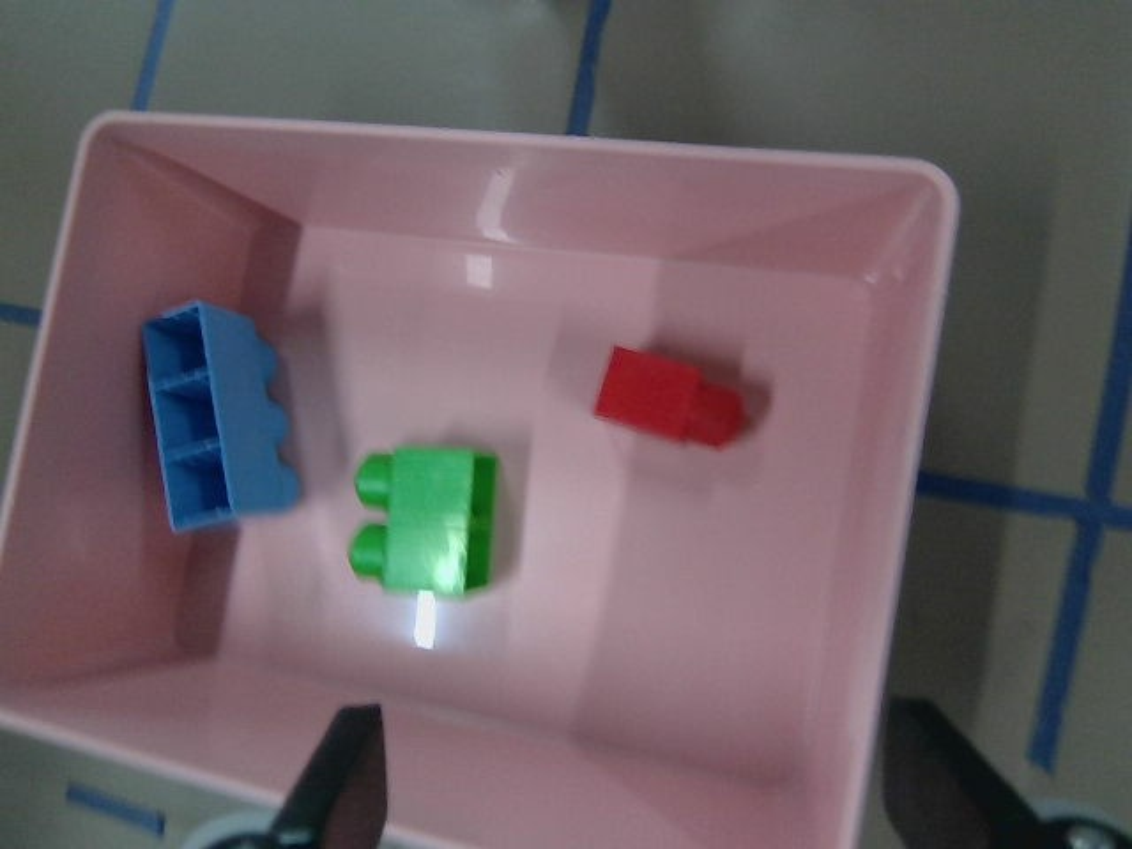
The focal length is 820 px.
Looking at this picture, how long is the red block @ [658, 397]?

About 0.063 m

width of the red block @ [658, 397]?

About 0.030 m

The red block @ [658, 397] is how far from the camera?

About 0.330 m

